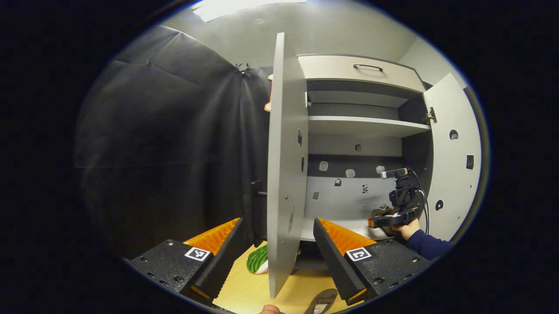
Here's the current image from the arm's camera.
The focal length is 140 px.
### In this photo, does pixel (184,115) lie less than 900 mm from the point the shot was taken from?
Yes

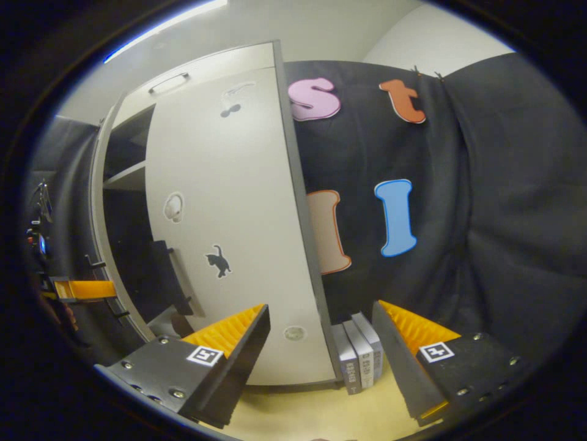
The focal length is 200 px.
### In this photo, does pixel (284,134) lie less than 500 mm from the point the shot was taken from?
Yes

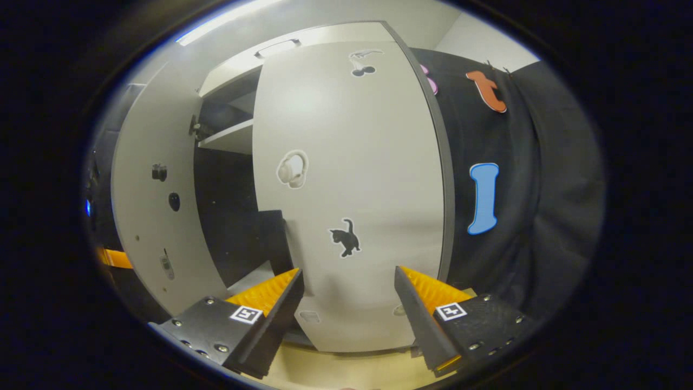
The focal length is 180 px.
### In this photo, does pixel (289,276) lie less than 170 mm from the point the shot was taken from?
Yes

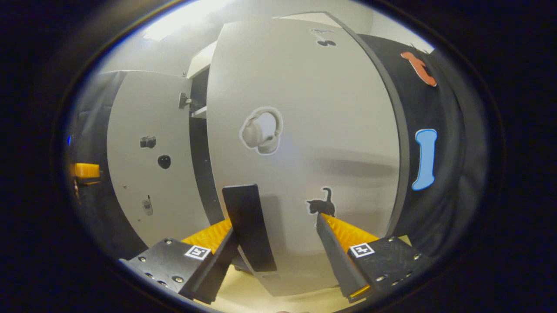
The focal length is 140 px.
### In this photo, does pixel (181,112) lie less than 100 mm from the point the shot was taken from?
No

